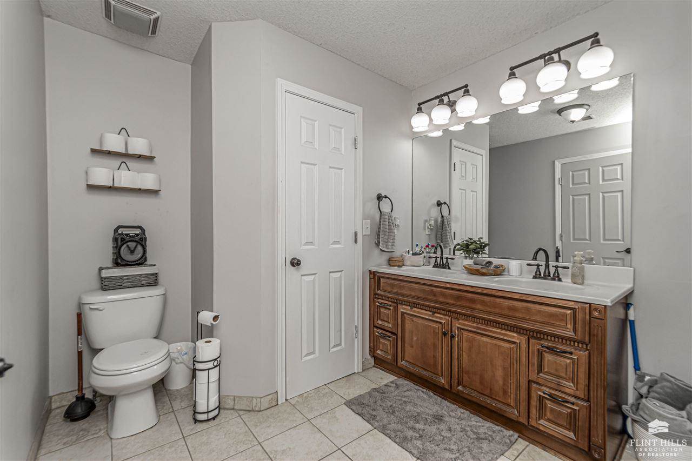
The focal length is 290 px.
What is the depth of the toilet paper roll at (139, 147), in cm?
202.1
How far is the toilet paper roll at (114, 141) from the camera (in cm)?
195.9
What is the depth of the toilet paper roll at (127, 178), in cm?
200.3
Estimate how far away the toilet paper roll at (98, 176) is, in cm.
191.7
